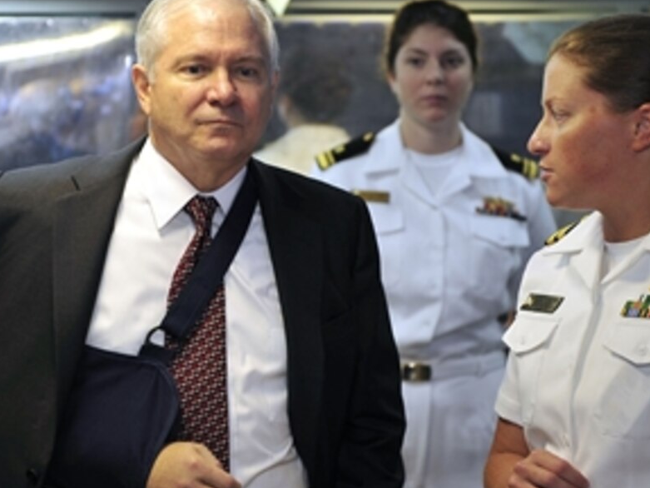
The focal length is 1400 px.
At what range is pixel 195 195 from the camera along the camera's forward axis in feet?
8.88

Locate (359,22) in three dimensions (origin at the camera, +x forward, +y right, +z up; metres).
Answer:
(4.50, 0.11, 0.71)

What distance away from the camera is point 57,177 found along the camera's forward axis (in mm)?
2764

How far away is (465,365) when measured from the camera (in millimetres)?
3972

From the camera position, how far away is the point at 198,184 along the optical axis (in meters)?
2.73

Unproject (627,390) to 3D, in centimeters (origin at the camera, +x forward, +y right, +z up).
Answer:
(238, 52, -25)

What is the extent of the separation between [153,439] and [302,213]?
57 centimetres

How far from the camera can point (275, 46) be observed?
2785mm

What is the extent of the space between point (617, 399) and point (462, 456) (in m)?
1.66

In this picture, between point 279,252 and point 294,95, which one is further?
point 294,95

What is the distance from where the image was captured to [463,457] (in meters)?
4.01

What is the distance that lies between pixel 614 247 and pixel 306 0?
84.0 inches

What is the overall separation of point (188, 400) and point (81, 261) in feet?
1.09

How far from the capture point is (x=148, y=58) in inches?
108

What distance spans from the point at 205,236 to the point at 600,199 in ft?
2.46

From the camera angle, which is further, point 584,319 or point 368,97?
point 368,97

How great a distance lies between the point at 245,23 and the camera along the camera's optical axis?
2.69 meters

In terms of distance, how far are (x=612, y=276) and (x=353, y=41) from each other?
216cm

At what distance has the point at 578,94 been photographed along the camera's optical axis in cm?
252

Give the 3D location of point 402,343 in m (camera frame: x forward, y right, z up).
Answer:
(3.95, 0.22, -0.28)
